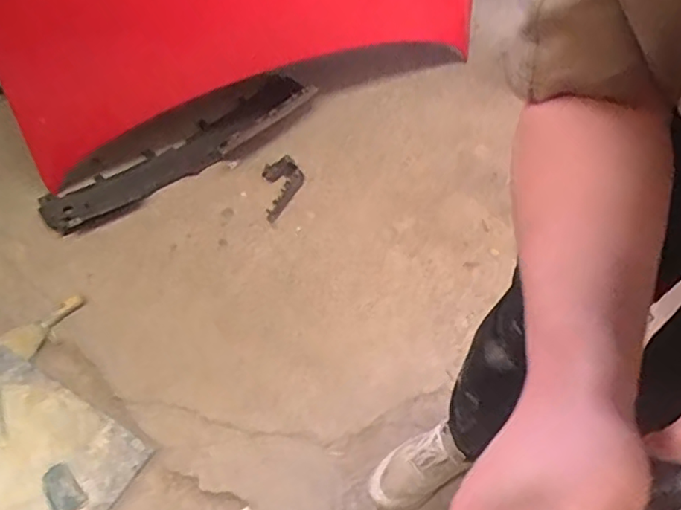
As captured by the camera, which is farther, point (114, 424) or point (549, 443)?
point (114, 424)

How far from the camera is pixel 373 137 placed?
180.1cm

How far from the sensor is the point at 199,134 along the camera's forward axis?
174.1 cm

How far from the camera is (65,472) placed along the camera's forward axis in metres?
1.111

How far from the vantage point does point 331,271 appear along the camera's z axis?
1.485 m

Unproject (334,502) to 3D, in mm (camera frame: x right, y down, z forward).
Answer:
(-12, 492, 1162)

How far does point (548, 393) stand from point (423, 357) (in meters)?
1.066

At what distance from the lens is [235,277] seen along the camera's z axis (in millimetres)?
1421

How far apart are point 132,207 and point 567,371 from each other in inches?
54.19

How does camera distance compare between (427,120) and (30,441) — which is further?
(427,120)

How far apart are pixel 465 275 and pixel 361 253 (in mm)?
271

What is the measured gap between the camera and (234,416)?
123.0 centimetres

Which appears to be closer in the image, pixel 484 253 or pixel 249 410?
pixel 249 410

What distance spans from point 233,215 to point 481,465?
1327mm

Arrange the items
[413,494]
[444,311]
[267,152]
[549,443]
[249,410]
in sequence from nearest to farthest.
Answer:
[549,443], [413,494], [249,410], [444,311], [267,152]

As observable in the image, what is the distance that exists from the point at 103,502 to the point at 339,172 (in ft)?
3.411

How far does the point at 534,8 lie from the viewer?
367 mm

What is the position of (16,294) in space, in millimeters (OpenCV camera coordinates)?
(-768, 94, 1356)

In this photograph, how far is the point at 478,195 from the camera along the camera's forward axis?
65.92 inches

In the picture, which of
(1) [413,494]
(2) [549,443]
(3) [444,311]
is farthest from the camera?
(3) [444,311]

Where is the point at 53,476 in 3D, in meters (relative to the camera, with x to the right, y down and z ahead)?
(-0.552, 0.427, 1.106)

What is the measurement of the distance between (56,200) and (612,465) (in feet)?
4.973

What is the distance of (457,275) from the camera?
59.56 inches
